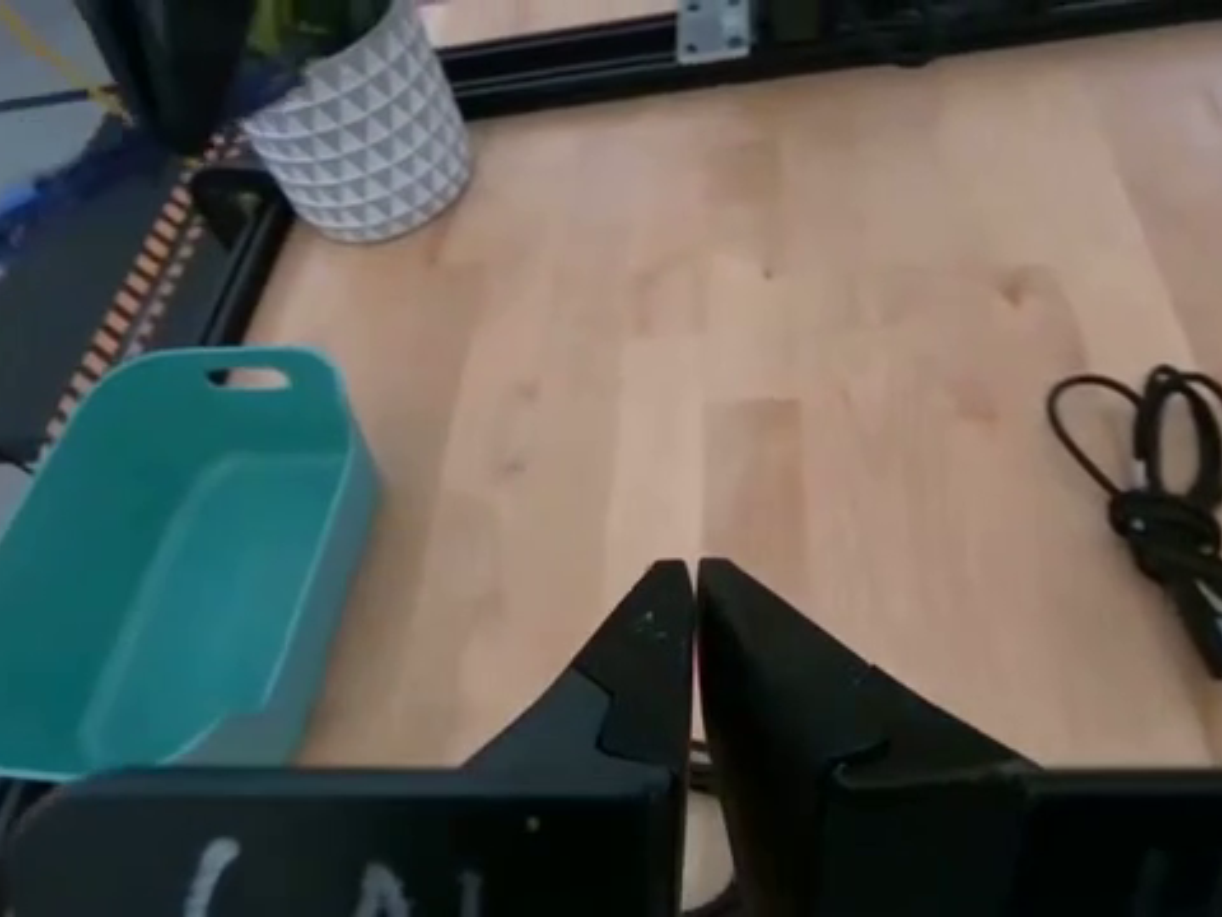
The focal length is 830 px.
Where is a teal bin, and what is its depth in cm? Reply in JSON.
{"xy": [133, 650], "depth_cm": 40.7}
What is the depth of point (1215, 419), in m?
0.360
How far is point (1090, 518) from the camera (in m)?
0.355
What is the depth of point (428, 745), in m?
0.355
